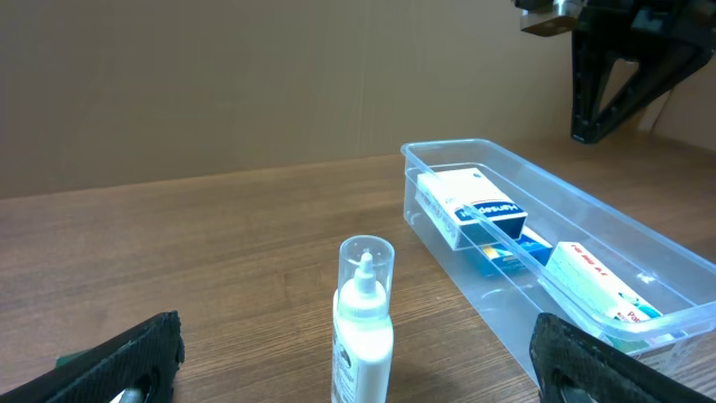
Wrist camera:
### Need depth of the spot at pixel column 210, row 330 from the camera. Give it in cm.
around 31.7cm

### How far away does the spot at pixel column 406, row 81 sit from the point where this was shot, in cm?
around 62.7cm

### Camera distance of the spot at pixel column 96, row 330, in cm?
around 31.1cm

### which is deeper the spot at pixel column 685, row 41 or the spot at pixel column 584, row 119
the spot at pixel column 584, row 119

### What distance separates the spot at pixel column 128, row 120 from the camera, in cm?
around 50.6cm

